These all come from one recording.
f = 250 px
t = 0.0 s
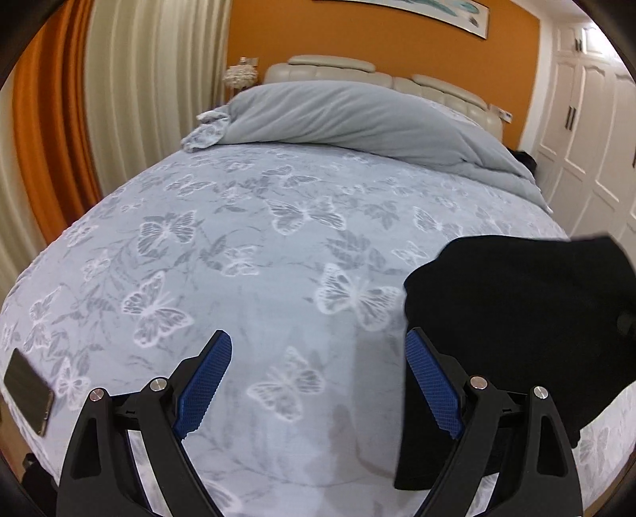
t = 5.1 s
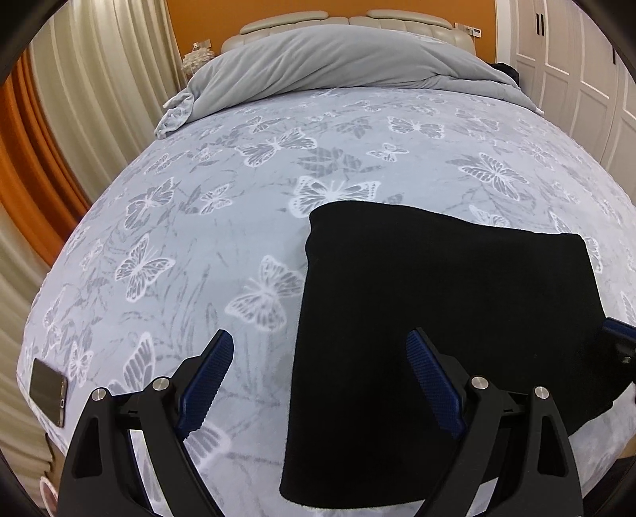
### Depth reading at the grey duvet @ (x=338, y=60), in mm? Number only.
619

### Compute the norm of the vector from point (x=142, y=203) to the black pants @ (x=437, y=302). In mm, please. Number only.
497

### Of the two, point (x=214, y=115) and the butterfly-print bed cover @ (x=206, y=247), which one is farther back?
point (x=214, y=115)

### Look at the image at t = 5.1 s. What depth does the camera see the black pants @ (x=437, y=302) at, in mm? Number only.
136

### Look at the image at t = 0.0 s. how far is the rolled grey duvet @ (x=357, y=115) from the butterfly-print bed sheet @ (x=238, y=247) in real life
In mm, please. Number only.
666

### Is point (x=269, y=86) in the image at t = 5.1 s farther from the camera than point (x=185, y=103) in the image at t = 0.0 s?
No.

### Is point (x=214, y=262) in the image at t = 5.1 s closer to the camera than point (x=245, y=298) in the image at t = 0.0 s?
Yes.

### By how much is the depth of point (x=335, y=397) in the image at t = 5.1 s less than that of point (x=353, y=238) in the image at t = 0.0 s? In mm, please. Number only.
302

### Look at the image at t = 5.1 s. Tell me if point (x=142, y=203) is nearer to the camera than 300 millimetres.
No.

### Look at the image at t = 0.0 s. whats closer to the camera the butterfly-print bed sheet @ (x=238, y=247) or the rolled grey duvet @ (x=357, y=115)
butterfly-print bed sheet

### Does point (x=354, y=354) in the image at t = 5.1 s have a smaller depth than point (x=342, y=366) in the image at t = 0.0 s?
Yes.

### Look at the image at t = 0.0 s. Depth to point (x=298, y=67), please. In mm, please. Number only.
1347

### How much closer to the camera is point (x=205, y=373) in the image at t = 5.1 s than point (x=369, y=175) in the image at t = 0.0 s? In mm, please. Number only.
597

